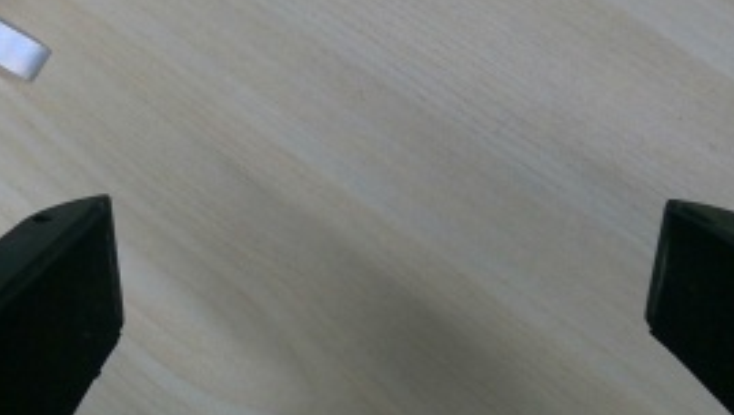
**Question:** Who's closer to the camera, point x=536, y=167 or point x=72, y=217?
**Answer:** Point x=72, y=217.

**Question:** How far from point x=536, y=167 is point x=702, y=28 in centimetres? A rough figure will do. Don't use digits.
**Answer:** Six centimetres.

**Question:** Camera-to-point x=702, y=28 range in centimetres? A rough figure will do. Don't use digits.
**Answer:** Sixteen centimetres.

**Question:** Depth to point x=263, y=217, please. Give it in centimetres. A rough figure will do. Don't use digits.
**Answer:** Fifteen centimetres.

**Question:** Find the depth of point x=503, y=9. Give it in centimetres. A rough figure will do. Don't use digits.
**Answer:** Sixteen centimetres.

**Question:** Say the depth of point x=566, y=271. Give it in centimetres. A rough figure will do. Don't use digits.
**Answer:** Fifteen centimetres.

